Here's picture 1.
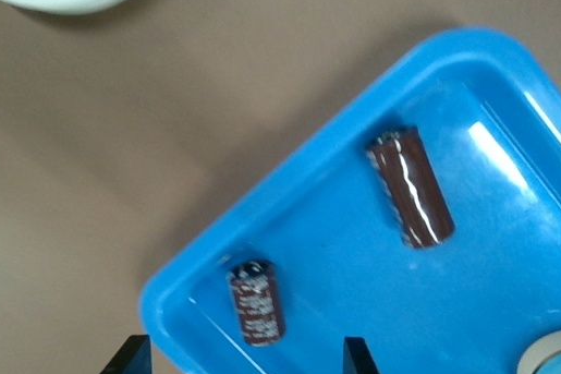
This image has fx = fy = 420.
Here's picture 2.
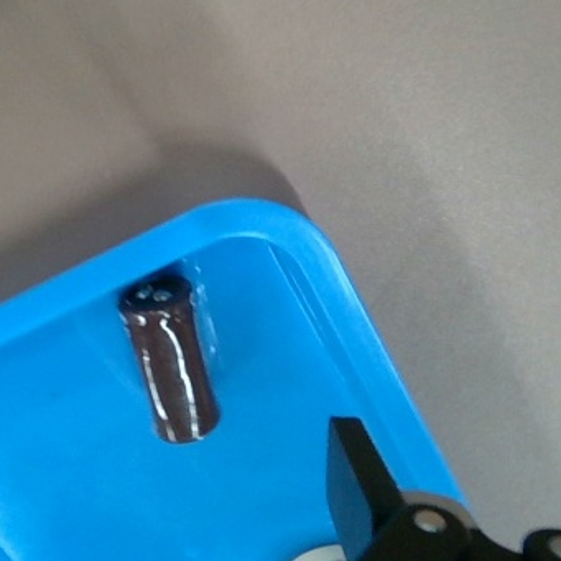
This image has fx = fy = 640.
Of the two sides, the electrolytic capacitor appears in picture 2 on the left.
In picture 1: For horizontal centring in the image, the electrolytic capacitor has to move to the left.
